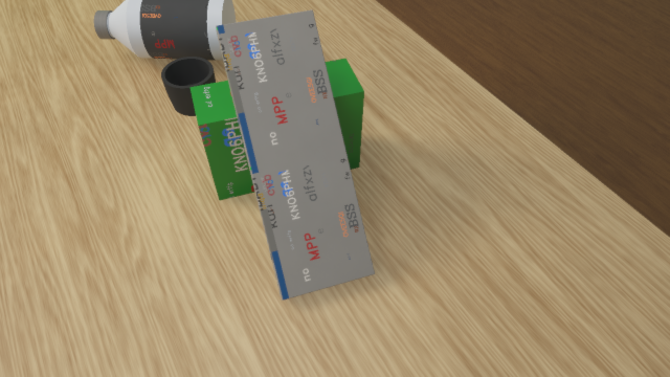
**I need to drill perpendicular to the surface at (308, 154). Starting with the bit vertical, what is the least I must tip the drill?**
40°.

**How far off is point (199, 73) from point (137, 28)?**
7.8 centimeters.

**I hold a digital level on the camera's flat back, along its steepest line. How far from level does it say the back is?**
40°.

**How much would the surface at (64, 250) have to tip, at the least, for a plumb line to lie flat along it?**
90°.

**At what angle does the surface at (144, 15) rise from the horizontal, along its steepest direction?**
39°.

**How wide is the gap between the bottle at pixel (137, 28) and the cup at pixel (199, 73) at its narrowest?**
2.3 centimeters.

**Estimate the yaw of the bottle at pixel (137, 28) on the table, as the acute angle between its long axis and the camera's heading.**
88°.

